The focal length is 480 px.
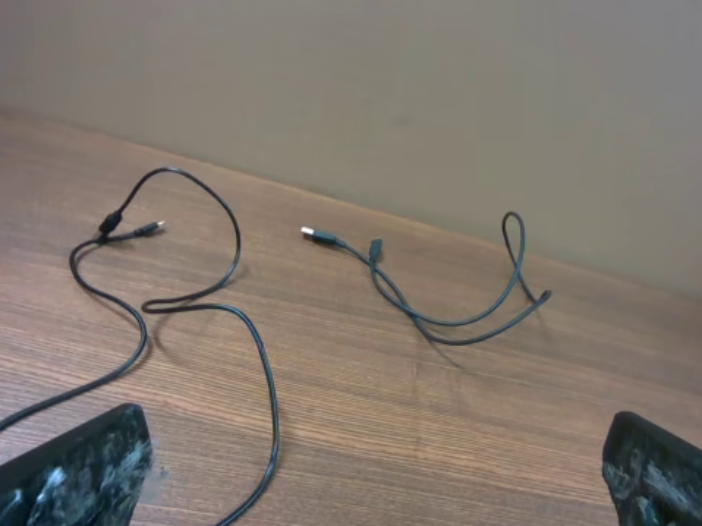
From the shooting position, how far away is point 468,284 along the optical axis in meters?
0.511

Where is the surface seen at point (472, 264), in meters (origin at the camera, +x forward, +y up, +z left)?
(0.556, -0.002, -0.145)

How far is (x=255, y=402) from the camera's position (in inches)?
12.16

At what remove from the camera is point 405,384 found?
356 mm

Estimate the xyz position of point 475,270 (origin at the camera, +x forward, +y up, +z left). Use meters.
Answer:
(0.544, -0.009, -0.145)

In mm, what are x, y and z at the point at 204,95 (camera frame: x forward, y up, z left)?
(576, 198, 173)

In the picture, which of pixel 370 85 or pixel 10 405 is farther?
pixel 370 85

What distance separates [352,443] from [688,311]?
1.828 feet

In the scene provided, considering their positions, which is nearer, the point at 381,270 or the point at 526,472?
the point at 526,472

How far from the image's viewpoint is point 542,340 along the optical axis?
17.99 inches

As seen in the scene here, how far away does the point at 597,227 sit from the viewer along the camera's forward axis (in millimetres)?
628

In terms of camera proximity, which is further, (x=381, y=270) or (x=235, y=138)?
(x=235, y=138)

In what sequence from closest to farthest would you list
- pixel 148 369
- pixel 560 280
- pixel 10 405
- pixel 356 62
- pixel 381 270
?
pixel 10 405 → pixel 148 369 → pixel 381 270 → pixel 356 62 → pixel 560 280

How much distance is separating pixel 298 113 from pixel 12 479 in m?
0.556

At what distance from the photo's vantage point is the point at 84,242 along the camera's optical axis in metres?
0.401

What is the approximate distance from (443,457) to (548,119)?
436mm

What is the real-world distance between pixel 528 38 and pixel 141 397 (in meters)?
0.520

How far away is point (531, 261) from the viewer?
2.002ft

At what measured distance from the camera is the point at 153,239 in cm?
43.0

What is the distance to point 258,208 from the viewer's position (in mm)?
531

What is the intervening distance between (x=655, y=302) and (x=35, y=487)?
0.703 m

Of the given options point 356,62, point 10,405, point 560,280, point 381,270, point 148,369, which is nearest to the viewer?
point 10,405

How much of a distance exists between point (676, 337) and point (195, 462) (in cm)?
54.6
